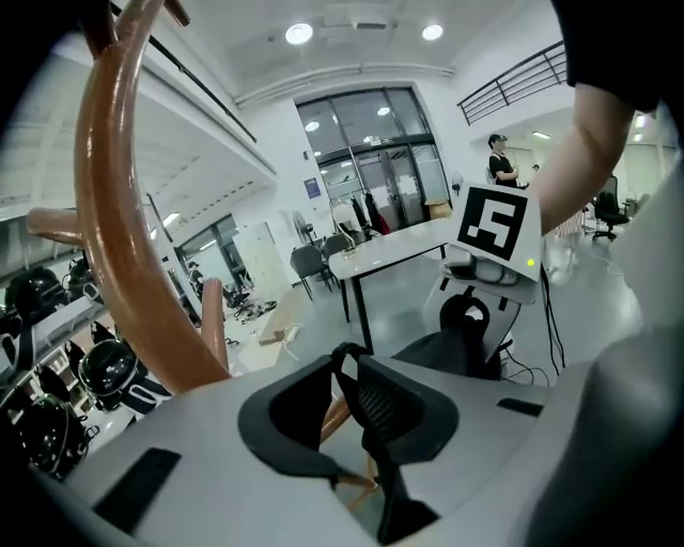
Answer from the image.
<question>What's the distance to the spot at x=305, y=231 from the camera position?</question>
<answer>approx. 116.0 inches</answer>
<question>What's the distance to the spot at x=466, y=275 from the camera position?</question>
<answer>approx. 5.2 inches</answer>
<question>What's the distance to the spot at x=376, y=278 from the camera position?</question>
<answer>approx. 97.7 inches</answer>
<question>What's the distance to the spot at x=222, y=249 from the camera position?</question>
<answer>approx. 156.6 inches</answer>
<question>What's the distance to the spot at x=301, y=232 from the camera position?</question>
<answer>approx. 116.5 inches</answer>
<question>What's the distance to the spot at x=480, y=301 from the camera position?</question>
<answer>approx. 5.1 inches</answer>
